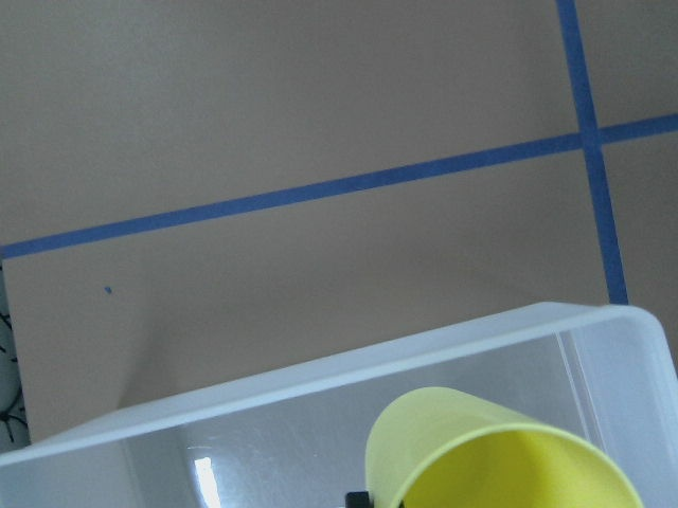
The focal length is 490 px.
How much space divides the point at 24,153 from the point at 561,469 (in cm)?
36.9

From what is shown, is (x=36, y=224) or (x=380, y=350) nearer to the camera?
(x=380, y=350)

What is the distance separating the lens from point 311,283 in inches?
12.15

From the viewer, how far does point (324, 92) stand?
0.305m

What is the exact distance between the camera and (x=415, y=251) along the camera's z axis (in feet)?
0.979

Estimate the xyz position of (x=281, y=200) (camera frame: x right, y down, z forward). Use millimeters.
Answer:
(-37, -36, 310)

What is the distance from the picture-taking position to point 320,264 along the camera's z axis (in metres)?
0.307

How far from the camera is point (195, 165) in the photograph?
0.318 m

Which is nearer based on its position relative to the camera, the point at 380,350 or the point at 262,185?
the point at 380,350

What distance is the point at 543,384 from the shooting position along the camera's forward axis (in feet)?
0.945

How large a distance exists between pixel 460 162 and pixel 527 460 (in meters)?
0.167

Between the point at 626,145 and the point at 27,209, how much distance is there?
0.383m

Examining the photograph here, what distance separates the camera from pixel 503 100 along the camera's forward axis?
0.948 feet

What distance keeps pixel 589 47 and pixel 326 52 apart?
0.153 meters

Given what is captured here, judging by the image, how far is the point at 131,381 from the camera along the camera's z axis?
0.328 meters

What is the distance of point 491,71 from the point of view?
29.0 centimetres

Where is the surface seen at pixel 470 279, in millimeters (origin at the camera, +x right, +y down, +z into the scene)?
(78, 14, 294)

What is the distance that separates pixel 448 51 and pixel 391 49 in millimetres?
34

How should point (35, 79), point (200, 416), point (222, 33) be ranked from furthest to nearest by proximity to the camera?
point (35, 79), point (222, 33), point (200, 416)

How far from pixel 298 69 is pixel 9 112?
0.672 feet

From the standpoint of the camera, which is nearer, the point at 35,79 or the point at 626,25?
the point at 626,25

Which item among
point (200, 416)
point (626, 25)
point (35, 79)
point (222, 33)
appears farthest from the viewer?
point (35, 79)

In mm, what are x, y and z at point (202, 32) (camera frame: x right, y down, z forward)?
(-88, -144, 316)
